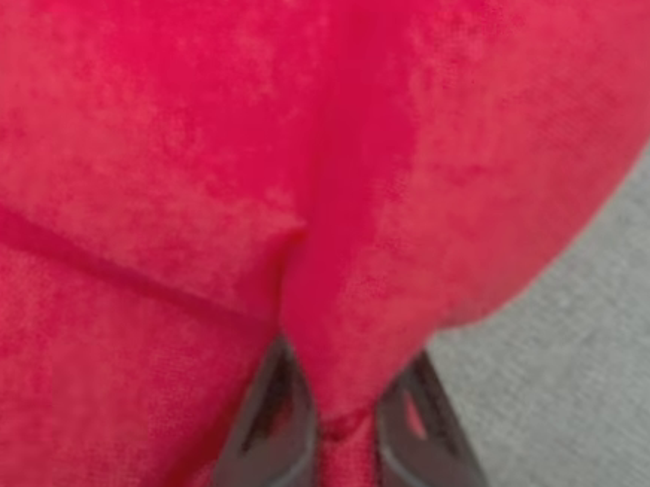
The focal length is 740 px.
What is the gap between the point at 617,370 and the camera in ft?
0.626

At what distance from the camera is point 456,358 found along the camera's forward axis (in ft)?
0.572

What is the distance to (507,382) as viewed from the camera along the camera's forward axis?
17.9 cm

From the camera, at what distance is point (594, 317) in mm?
188

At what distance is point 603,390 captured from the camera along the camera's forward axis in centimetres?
18.9
